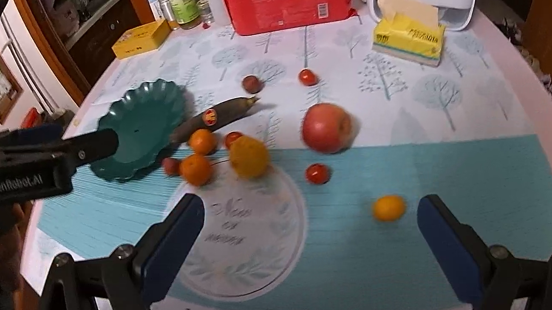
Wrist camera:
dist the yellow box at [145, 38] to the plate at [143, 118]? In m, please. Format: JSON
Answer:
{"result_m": 0.310}
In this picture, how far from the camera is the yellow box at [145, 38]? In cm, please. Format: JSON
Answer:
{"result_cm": 59.9}
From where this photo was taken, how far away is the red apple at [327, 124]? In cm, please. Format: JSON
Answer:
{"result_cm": 31.8}
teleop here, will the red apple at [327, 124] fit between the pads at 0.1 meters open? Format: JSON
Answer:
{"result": true}
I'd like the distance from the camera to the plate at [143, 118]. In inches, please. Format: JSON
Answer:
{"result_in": 17.3}
